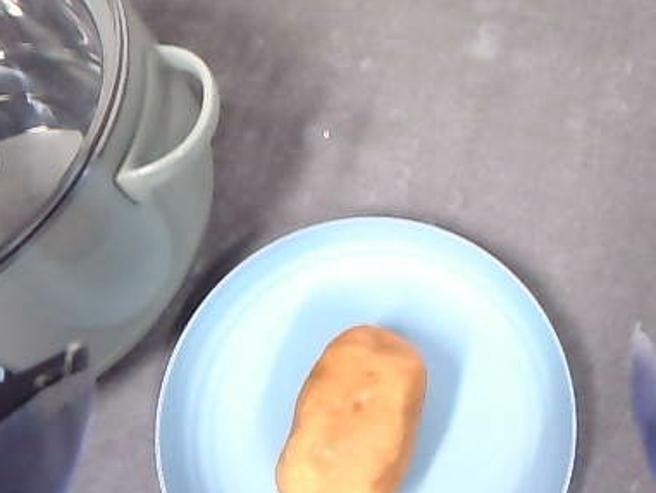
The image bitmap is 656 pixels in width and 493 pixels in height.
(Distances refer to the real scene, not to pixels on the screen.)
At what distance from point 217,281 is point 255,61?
0.501 ft

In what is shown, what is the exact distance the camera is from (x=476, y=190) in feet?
1.42

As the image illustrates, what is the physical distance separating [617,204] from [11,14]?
0.34 m

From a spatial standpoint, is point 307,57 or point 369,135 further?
point 307,57

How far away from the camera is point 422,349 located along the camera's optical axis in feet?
1.31

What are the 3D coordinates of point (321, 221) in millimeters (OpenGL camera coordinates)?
(-4, 14, -443)

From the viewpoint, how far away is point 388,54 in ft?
1.58

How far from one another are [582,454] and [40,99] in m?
0.35

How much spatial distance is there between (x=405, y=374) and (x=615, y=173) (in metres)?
0.17

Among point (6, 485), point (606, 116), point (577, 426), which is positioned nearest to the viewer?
point (6, 485)

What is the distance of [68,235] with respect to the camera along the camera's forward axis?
32.8 cm

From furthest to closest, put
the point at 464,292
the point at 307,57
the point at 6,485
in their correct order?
the point at 307,57 → the point at 464,292 → the point at 6,485

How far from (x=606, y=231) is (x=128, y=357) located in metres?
0.27

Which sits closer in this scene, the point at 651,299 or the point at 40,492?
the point at 40,492

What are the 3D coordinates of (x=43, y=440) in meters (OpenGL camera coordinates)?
(-0.039, -0.027, -0.110)

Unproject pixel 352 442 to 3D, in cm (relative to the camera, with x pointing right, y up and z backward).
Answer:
(1.1, -8.4, -33.7)

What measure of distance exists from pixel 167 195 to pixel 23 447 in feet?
0.89

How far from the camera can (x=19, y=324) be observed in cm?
33.7

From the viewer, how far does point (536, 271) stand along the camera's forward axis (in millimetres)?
408

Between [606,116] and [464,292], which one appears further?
[606,116]

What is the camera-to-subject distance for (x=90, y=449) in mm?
413

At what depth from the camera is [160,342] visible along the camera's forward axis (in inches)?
16.89

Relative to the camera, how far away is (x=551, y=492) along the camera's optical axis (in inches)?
13.87
